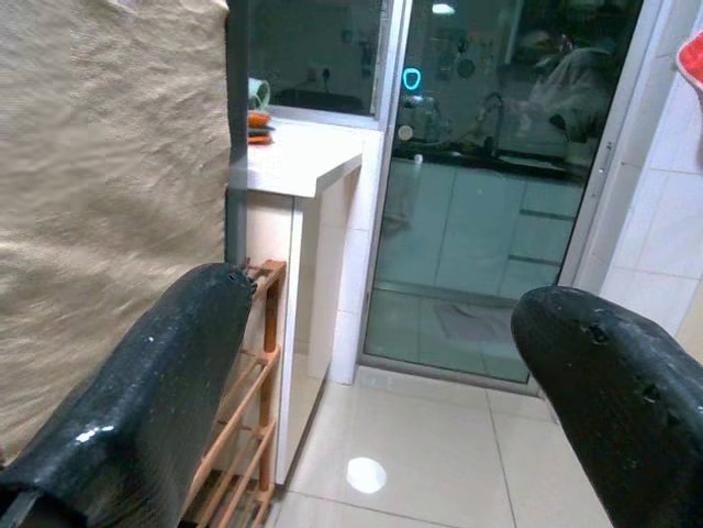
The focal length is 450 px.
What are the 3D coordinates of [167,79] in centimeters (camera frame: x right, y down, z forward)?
(-16.0, -15.4, 37.5)

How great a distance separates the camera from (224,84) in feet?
1.559

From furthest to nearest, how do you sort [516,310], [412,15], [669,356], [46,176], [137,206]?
1. [412,15]
2. [137,206]
3. [46,176]
4. [516,310]
5. [669,356]

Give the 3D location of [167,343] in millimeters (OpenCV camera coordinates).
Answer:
(-28, 12, 66)

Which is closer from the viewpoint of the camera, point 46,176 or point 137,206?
point 46,176

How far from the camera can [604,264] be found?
43.26 inches

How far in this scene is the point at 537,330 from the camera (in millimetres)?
91

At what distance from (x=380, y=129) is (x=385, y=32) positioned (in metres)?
0.220

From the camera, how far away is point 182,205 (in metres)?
0.426

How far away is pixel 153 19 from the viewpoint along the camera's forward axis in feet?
1.137

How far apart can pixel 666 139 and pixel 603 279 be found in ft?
1.135

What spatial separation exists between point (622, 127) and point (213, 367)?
1219mm

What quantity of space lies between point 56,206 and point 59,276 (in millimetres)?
47

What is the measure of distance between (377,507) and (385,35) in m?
1.080

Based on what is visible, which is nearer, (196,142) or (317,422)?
(196,142)

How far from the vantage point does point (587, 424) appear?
0.078m

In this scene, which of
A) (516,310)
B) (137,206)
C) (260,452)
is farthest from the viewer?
(260,452)

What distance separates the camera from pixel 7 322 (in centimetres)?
26.7

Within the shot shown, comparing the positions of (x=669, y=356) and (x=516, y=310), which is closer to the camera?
(x=669, y=356)

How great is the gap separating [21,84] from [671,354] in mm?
322

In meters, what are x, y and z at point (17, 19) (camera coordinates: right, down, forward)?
(-0.187, -0.133, 0.244)

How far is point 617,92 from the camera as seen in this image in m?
1.047

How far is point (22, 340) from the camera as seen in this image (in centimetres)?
27.8
